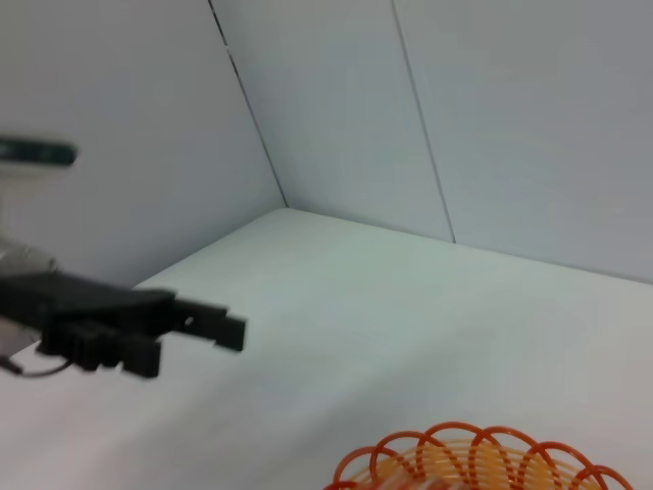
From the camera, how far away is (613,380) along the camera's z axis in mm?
414

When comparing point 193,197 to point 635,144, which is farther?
point 193,197

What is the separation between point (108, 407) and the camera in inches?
24.24

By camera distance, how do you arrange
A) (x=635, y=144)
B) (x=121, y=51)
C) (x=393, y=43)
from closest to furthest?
(x=635, y=144)
(x=393, y=43)
(x=121, y=51)

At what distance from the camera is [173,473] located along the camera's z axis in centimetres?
48.9

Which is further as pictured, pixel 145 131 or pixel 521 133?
pixel 145 131

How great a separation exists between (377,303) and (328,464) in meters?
0.209

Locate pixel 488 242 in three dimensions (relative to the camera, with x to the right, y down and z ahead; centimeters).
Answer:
(15.7, -0.4, 62.6)

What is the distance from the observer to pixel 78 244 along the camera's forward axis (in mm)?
879

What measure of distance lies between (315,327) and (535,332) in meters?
0.217

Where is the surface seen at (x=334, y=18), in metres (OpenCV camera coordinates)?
(0.001, -0.245, 0.668)

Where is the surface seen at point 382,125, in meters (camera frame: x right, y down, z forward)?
(0.054, -0.134, 0.683)

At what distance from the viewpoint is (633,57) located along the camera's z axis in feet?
1.349

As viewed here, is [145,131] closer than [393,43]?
No

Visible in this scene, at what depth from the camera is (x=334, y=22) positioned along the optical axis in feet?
2.204

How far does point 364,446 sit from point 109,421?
0.922 feet

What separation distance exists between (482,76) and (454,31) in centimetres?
4.5

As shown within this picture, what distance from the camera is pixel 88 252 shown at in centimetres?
88.8

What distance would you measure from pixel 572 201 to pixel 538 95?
0.301 ft

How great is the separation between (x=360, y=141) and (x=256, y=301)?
0.741 ft

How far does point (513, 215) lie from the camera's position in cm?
57.7

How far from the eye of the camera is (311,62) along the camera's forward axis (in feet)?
2.452

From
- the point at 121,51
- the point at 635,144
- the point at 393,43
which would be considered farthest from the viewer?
the point at 121,51
